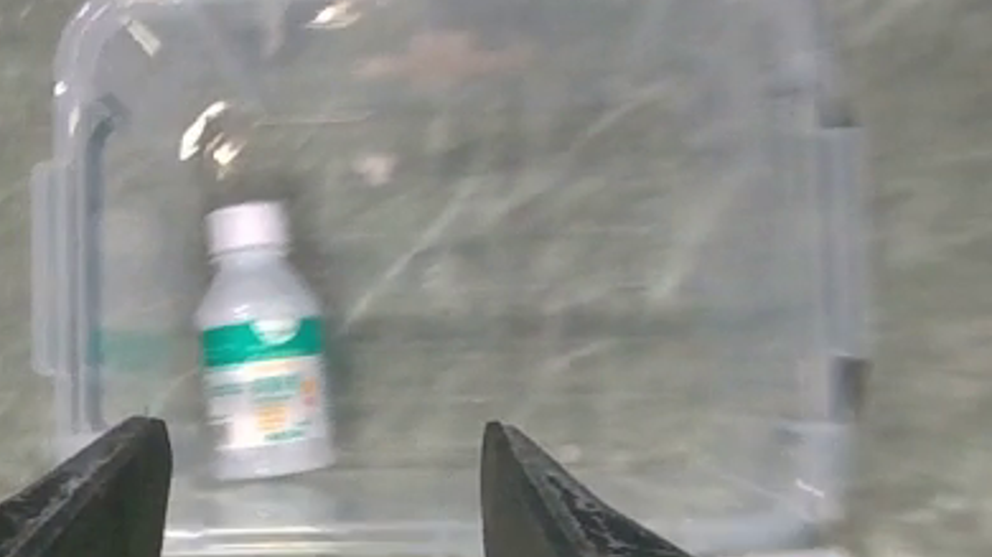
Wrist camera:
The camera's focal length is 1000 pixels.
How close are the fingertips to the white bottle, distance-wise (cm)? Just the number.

21.1

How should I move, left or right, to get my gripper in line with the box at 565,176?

right

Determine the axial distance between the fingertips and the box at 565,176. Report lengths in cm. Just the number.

21.7

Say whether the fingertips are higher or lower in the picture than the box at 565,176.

lower

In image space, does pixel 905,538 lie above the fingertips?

no

